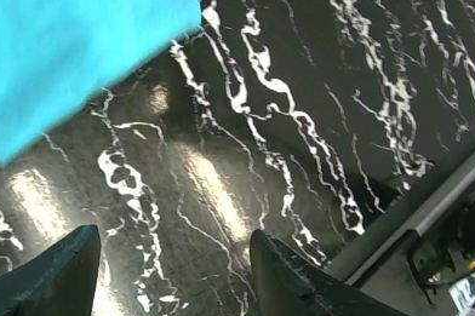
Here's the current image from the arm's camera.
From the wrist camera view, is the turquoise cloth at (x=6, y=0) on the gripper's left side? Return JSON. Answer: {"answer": true}
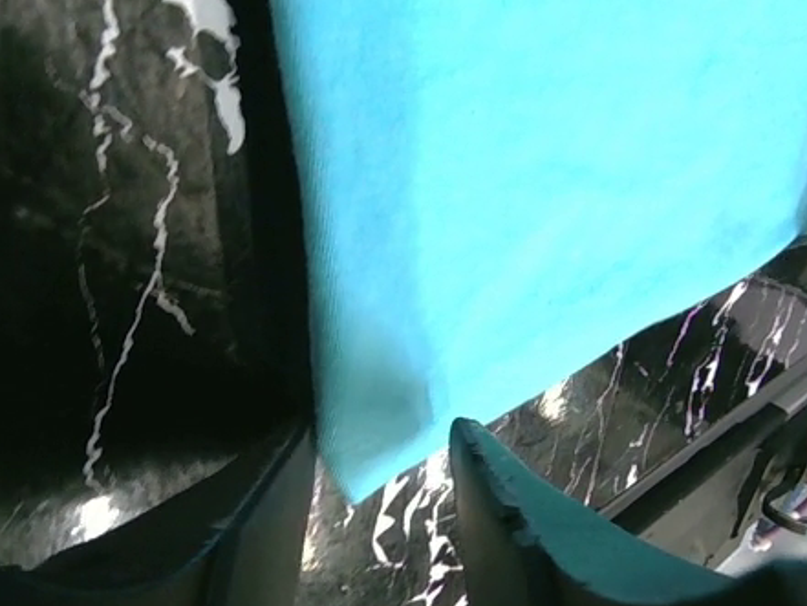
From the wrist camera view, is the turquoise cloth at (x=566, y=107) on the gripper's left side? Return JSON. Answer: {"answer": false}
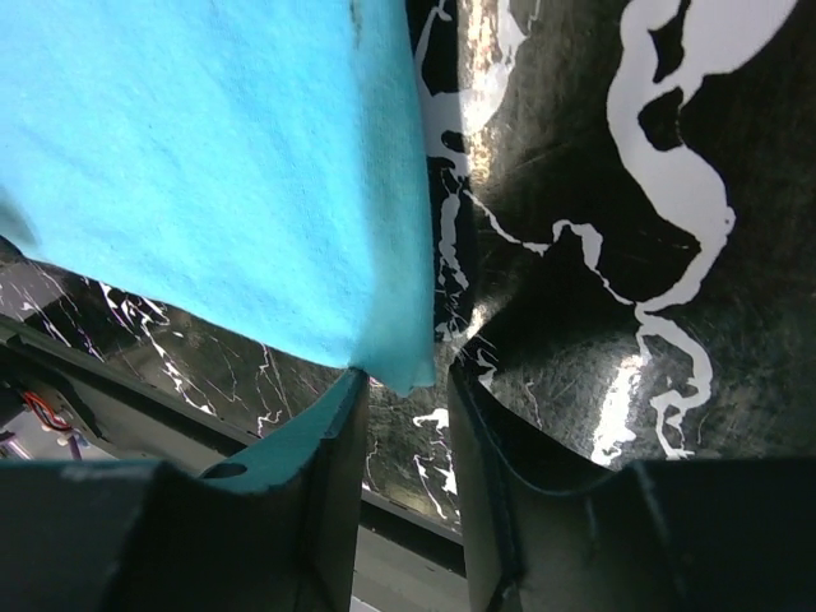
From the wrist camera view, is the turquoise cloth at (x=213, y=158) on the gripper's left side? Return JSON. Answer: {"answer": true}
